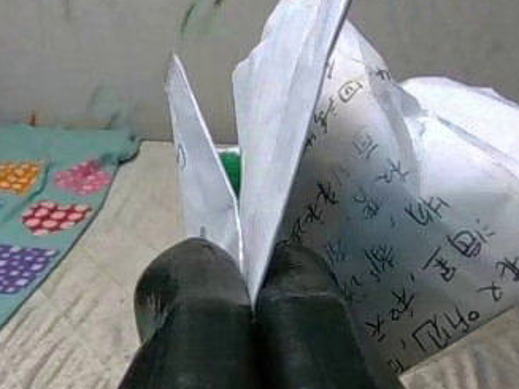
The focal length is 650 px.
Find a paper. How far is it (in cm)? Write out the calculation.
Pixel: (435, 196)
Endpoints: (235, 72), (512, 307)
Span in pixels = sqrt((512 - 235)**2 + (307 - 72)**2) = 363 px
Real span ~ 6.2 cm
Distance from the camera = focal length * real span / span in pixels = 650 * 6.2 / 363 = 11.1 cm
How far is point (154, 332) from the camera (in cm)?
7.2
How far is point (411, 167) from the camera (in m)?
0.106
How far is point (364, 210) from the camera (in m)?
0.112
